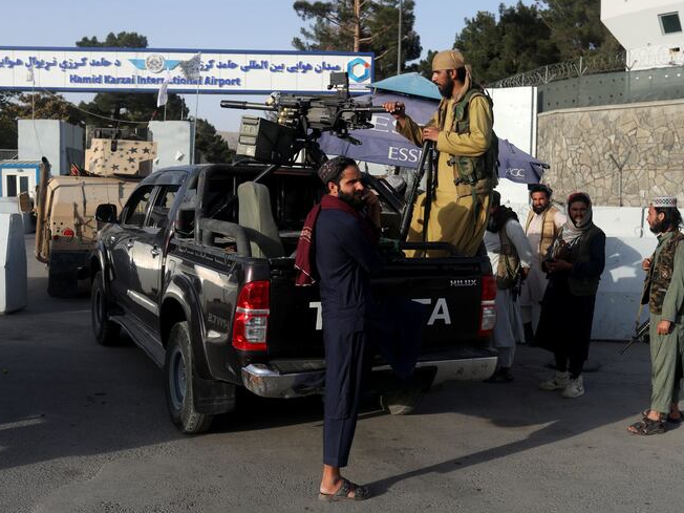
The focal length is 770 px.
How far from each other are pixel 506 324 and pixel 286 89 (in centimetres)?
2405

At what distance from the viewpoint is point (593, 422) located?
5.90 meters

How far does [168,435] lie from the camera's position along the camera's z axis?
5.22 metres

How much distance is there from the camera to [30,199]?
2084 cm

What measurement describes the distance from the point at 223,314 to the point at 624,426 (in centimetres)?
322

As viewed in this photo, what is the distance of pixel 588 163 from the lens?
26.2 m

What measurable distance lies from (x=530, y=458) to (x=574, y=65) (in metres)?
25.3

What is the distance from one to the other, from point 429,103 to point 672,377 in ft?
19.8

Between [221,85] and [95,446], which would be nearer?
[95,446]

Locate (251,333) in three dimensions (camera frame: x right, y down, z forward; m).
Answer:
(-0.52, 0.44, 4.37)

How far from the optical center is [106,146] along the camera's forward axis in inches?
536

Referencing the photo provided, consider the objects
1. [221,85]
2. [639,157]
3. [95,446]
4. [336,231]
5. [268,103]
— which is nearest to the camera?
[336,231]

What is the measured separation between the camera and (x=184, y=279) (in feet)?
17.1

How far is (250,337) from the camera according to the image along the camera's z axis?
14.3 feet

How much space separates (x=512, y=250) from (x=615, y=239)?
2812 mm

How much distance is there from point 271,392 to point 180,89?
87.4 feet

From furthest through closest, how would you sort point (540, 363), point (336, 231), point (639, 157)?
point (639, 157), point (540, 363), point (336, 231)

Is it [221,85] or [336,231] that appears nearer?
[336,231]

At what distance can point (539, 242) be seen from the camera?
7.78 meters

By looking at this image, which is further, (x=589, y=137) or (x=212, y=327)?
(x=589, y=137)

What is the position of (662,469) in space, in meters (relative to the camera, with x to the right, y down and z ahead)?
(2.00, 1.33, 4.87)

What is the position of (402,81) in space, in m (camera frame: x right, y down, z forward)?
(0.85, -2.48, 10.89)

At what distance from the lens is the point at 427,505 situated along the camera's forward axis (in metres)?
4.17
